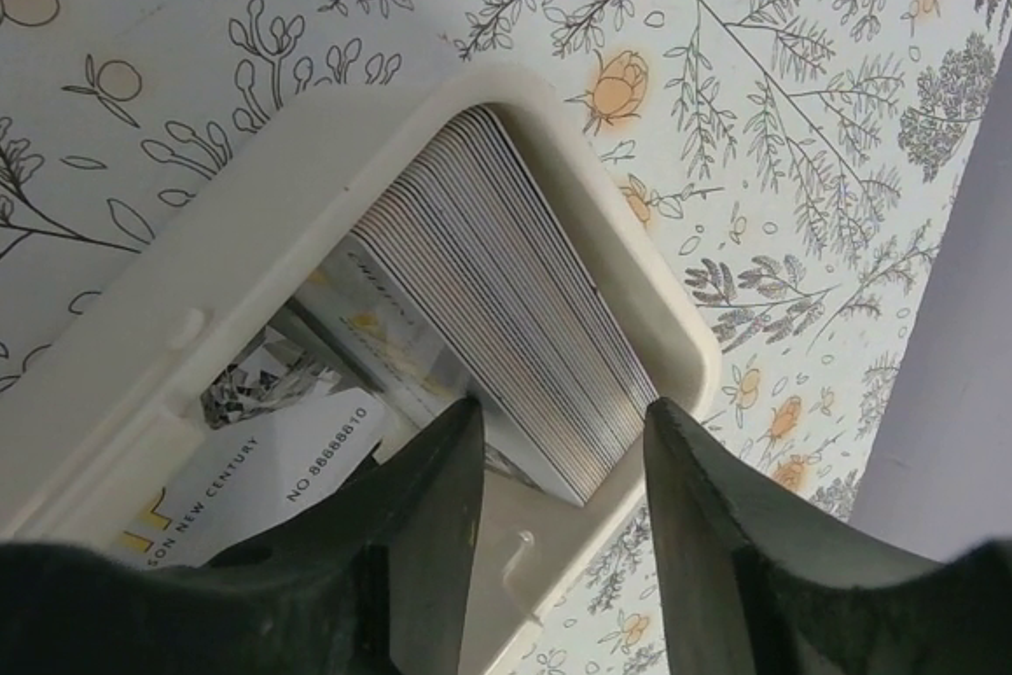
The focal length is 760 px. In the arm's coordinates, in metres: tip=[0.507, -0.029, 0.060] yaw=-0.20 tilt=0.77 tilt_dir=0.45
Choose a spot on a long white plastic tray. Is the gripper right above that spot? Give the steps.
Long white plastic tray: pixel (51, 471)
Where the gripper would land: (562, 411)
Error right in the picture ≈ -0.081 m
Error up in the picture ≈ 0.023 m, after correcting for the viewing angle (in raw pixels, the point is below the landing spot)
Picture right, in the arm's axes = (cos(yaw), sin(yaw)) = (cos(-0.20), sin(-0.20)) = (0.980, -0.199)
Picture up, in the arm's axes = (-sin(yaw), cos(yaw)) = (0.199, 0.980)
Move = error right × picture right + error up × picture up = -0.081 × (0.980, -0.199) + 0.023 × (0.199, 0.980) = (-0.075, 0.039) m
Target = tip + move = (0.507, -0.029) + (-0.075, 0.039) = (0.432, 0.010) m
Distance to move = √((-0.075)² + 0.039²) = 0.085 m
Lined up (within 0.02 m)? 0.085 ≥ 0.02, so no
